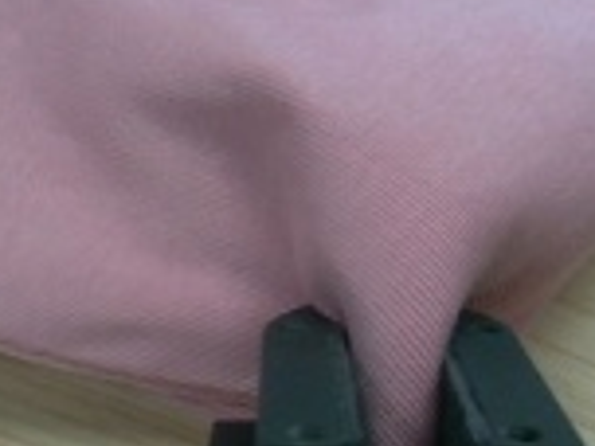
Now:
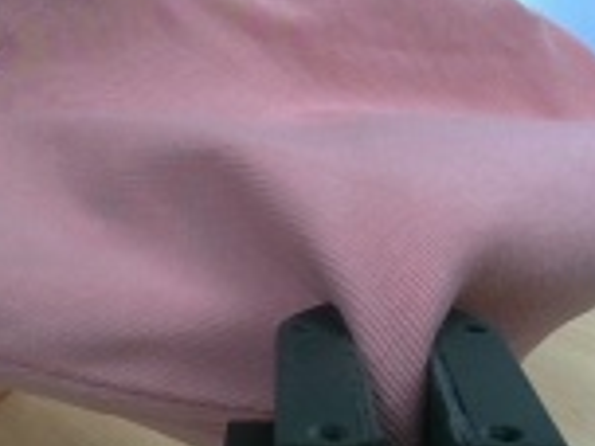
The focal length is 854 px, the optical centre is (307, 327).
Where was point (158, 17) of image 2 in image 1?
out of view
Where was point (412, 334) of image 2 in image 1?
moved
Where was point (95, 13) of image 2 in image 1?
out of view
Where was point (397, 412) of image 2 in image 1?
moved
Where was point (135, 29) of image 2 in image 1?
out of view
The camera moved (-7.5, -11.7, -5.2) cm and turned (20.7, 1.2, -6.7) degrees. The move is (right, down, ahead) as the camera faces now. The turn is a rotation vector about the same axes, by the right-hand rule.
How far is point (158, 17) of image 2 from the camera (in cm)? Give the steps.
In image 1: out of view, so can't triangulate
Depth by eye ~ 17.7 cm
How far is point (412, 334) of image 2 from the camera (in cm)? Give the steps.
In image 1: it moved, so can't triangulate
Depth by eye ~ 9.2 cm
